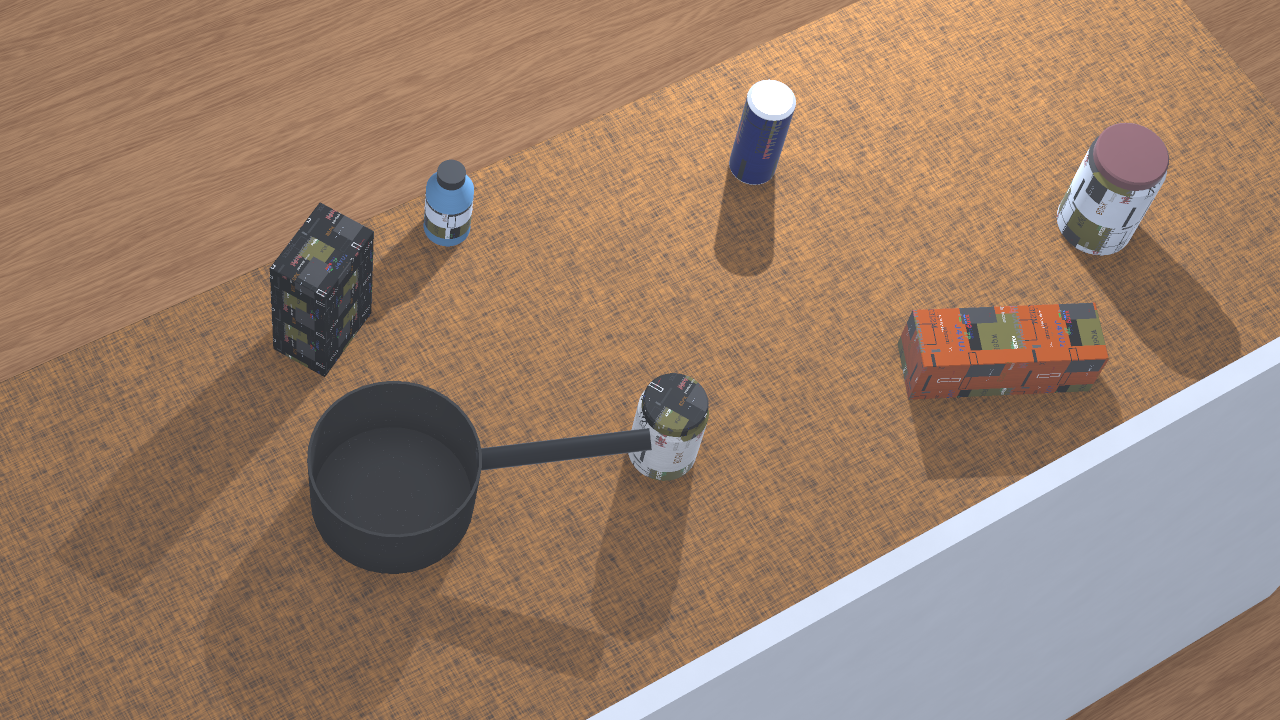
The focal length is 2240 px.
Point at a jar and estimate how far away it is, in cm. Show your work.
Position in the image: (671, 425)
Opposite edges: (635, 417), (702, 436)
Span in pixels = sqrt((702 - 635)^2 + (436 - 417)^2) = 70 px
Real span ≈ 6.9 cm
Distance = focal length * real span / span in pixels = 2240 * 6.9 / 70 = 220.8 cm
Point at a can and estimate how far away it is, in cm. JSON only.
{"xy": [762, 131], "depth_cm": 240.9}
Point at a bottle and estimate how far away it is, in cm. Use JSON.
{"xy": [448, 204], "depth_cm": 235.0}
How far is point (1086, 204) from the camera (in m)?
2.447
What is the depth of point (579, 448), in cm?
219.5
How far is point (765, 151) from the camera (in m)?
2.442
